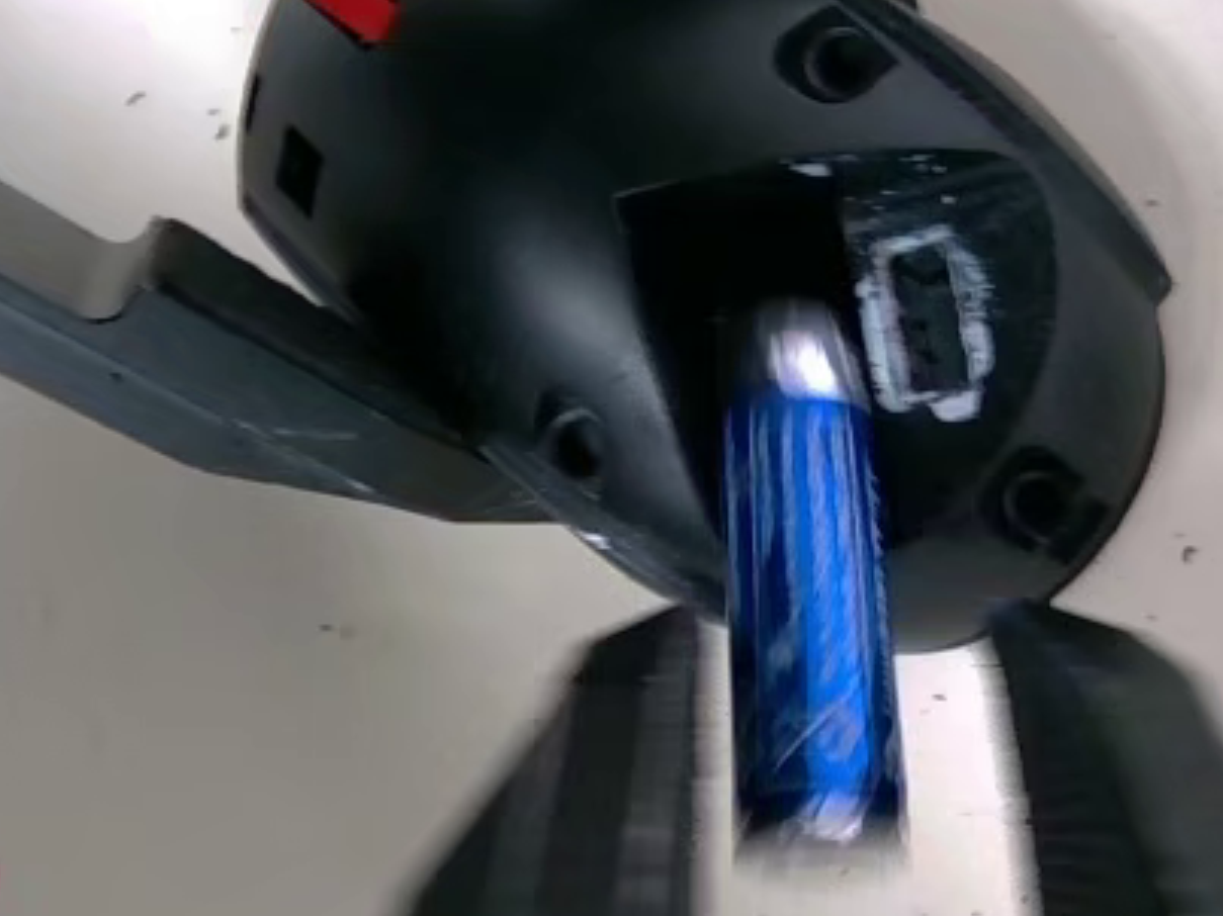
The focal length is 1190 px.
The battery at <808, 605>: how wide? 1.3 centimeters
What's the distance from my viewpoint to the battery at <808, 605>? 9.3 centimeters
